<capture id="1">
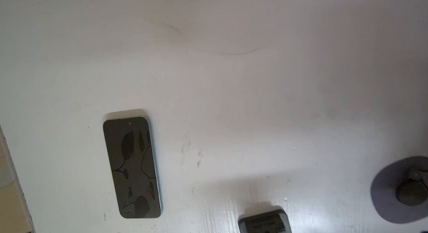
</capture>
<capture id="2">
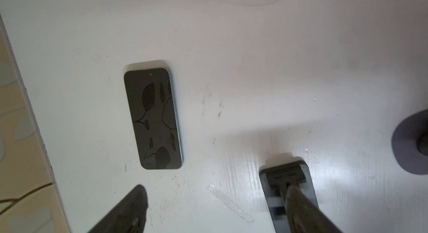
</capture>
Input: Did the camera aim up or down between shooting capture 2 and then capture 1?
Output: up
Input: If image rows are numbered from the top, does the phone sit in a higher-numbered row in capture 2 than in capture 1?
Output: no
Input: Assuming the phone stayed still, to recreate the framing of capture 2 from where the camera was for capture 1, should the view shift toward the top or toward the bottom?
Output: toward the bottom
